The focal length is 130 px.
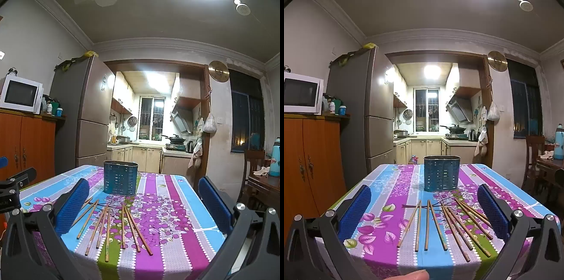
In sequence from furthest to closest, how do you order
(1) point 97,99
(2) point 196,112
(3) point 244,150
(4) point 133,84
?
(4) point 133,84
(2) point 196,112
(3) point 244,150
(1) point 97,99

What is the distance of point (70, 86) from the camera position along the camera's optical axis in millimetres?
1165

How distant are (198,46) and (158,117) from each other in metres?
2.59

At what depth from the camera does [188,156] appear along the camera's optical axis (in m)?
1.86

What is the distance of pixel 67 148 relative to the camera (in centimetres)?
113.8

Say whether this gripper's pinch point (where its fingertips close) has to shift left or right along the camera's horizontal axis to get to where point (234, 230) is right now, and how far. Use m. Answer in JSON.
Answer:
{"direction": "right", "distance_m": 0.044}

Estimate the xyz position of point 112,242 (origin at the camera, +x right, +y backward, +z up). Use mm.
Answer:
(-71, -248, -253)

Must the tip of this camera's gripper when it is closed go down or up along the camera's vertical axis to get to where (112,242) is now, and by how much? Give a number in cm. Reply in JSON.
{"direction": "down", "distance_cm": 21.4}

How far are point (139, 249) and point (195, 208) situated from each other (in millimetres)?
310

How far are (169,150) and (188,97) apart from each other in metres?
0.98

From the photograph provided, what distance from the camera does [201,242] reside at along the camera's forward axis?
0.796 ft

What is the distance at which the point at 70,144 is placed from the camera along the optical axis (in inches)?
44.54

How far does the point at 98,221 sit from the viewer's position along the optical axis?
0.32 meters

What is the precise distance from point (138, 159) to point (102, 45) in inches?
109.12

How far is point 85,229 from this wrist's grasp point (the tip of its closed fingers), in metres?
0.30

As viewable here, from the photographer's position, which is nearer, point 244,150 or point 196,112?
point 244,150

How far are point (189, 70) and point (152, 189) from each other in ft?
6.03

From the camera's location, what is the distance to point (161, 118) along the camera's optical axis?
3.95 m

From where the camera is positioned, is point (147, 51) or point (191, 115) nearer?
point (147, 51)

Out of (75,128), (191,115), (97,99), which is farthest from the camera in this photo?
(191,115)

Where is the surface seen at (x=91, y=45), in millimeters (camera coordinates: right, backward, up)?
(-848, -1759, 1634)

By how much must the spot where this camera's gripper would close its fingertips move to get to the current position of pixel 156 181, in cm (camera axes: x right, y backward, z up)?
(9.2, -63.7, -21.0)

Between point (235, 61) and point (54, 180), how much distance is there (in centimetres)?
268.2

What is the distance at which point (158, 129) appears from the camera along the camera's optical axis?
3.97 meters

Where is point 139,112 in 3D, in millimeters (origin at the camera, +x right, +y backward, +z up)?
(-25, -4000, 841)

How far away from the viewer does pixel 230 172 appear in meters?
1.51

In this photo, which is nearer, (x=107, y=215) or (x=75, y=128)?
(x=107, y=215)
